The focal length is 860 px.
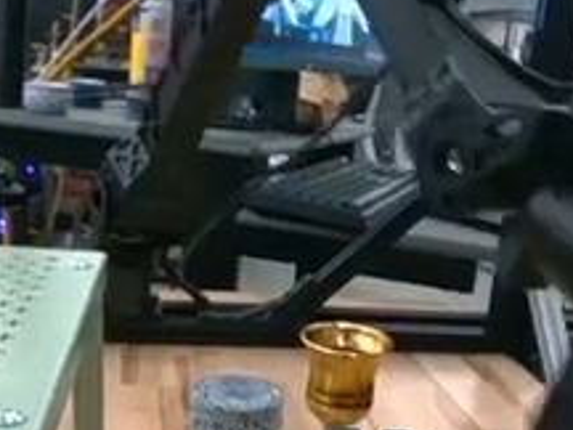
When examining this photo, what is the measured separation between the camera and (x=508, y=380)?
2.474 ft

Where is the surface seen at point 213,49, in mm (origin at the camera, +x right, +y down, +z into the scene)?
(-53, -119, 645)

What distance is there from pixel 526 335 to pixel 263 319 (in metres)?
0.26

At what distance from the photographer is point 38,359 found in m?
0.26

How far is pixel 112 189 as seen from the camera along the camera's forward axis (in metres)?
0.73

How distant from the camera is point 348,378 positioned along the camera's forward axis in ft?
0.93

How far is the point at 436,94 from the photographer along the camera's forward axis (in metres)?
0.40

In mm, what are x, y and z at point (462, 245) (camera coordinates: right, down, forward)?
(194, 35, 945)

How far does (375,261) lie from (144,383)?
1.227 feet

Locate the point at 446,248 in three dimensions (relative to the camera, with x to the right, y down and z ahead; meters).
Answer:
(0.176, 0.038, 0.946)

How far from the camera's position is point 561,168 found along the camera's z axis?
13.85 inches

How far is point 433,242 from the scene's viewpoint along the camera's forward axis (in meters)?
0.95

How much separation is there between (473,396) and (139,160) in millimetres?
340

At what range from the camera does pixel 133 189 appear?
0.72 metres

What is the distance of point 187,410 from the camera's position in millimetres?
611
